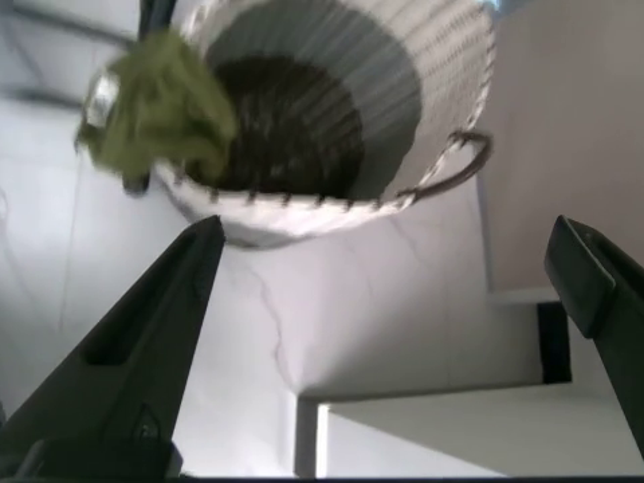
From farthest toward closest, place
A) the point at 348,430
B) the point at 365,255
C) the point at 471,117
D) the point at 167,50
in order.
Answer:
the point at 365,255 → the point at 348,430 → the point at 471,117 → the point at 167,50

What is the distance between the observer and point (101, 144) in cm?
37.1

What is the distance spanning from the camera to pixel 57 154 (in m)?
0.732

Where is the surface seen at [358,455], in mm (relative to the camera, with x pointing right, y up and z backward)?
(58, -333, -672)

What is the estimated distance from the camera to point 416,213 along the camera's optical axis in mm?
1059

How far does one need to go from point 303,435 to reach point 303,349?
0.160 metres

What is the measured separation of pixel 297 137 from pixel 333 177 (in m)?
0.115

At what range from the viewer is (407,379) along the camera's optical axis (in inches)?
38.78

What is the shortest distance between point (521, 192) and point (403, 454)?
2.515ft

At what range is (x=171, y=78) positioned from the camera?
35.7cm

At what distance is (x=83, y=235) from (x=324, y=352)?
0.488 metres

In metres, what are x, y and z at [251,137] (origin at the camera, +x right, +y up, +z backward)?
(-0.138, 0.207, -0.872)

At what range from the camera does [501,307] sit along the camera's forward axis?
116.1cm

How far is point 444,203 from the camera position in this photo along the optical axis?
110.7 centimetres

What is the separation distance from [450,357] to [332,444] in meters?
0.435

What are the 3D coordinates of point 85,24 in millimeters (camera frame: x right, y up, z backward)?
(-408, 375, -773)

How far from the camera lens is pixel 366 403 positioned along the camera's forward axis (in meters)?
0.814

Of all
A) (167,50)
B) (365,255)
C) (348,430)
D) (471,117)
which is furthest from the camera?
(365,255)

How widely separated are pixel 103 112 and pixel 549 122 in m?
1.011

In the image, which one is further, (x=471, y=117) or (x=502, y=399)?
(x=502, y=399)

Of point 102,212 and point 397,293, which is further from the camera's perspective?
point 397,293

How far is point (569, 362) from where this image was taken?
3.726 feet

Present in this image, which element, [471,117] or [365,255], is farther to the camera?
[365,255]
